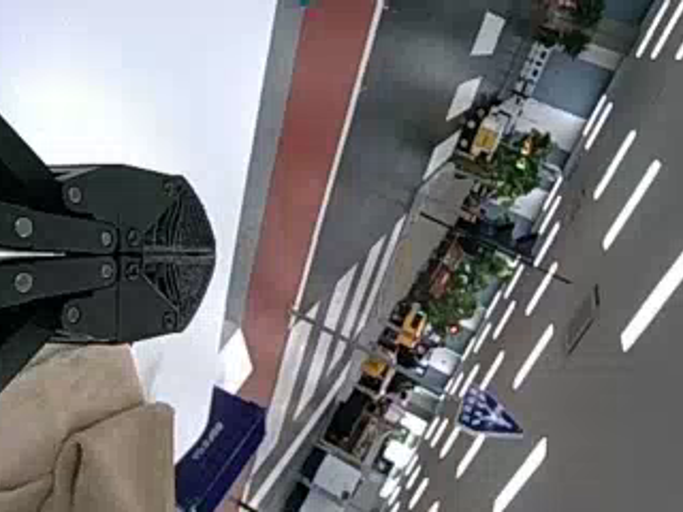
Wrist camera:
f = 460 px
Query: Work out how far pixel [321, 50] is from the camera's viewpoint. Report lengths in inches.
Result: 94.7in
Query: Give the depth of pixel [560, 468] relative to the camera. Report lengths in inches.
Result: 163.5in
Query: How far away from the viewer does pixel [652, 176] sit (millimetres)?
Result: 5413mm
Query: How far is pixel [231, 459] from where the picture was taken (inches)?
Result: 87.4in
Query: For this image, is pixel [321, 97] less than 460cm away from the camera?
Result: yes
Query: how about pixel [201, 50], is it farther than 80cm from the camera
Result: no
